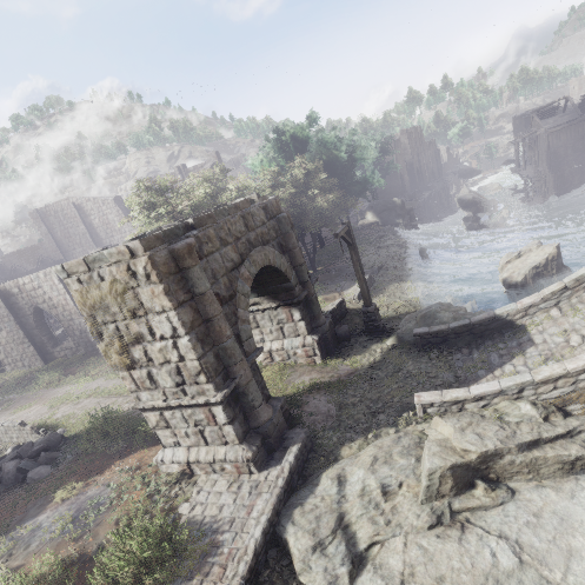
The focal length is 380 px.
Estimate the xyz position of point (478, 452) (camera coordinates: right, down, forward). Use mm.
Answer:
(3858, 3323, 7310)

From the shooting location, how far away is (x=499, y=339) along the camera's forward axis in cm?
1144

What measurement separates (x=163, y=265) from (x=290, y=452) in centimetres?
541

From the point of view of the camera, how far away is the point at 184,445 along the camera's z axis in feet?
32.4

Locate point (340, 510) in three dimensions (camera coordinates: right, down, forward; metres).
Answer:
(1.05, 4.72, 7.76)

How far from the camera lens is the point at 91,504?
9733 millimetres

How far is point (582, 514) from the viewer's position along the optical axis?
650 cm

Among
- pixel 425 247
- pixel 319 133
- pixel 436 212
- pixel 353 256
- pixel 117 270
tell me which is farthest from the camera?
pixel 436 212

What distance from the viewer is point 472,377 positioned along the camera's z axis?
34.3 ft

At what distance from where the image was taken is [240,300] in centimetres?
1015

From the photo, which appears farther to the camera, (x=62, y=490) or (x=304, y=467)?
(x=62, y=490)

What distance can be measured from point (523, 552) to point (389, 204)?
4477 centimetres

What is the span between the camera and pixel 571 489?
7.05m

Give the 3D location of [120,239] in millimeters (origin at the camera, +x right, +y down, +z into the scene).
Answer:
(-19614, -5898, 45602)

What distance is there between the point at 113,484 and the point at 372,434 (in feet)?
23.5

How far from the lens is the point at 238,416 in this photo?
9263 mm

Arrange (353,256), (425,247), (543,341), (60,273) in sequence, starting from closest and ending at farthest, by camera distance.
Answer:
(60,273) < (543,341) < (353,256) < (425,247)

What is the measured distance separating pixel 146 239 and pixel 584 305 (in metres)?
11.7

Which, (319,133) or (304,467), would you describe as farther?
(319,133)

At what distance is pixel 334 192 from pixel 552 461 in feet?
70.4

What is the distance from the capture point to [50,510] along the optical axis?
1028cm

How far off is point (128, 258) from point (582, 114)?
2730 inches

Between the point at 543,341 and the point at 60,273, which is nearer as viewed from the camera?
the point at 60,273
